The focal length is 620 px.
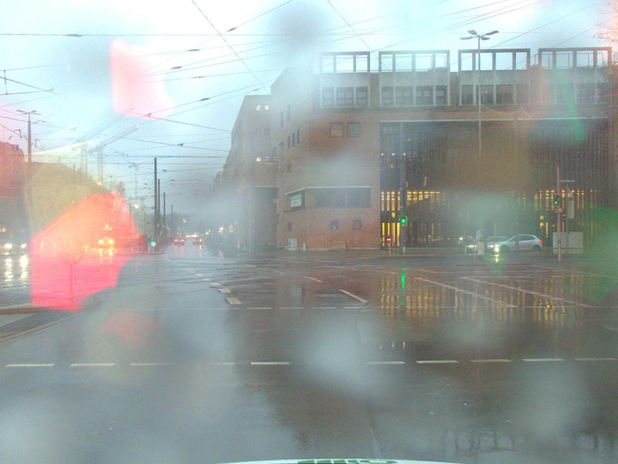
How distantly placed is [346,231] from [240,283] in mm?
18605

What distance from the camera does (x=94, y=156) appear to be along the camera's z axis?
1068 centimetres

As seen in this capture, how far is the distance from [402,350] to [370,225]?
57785mm

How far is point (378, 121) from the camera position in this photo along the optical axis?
66.1 metres

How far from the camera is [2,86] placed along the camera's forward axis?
9988 millimetres

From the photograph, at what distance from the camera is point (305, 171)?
67525mm

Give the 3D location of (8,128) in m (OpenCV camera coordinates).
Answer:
(-4.88, -1.60, 10.16)

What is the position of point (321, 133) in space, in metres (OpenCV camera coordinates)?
(1.32, -9.95, 66.35)

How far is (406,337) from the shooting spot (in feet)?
31.0

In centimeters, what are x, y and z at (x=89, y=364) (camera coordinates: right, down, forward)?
(-257, 148, 735)

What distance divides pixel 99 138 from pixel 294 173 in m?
61.9

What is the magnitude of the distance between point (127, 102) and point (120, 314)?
4.09 m

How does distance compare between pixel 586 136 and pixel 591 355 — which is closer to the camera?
pixel 591 355

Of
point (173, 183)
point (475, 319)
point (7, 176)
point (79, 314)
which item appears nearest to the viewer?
point (7, 176)

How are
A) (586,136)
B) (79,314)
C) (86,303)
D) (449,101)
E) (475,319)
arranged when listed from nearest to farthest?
(79,314) → (86,303) → (475,319) → (586,136) → (449,101)

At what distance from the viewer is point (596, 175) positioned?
6442cm

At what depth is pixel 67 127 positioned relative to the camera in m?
10.4

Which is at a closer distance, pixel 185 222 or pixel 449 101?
pixel 185 222

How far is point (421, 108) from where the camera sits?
6600 centimetres

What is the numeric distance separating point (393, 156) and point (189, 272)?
2422 centimetres

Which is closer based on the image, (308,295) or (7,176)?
(7,176)

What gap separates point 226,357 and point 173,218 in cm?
5041

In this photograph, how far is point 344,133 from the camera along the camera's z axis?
66.2 metres
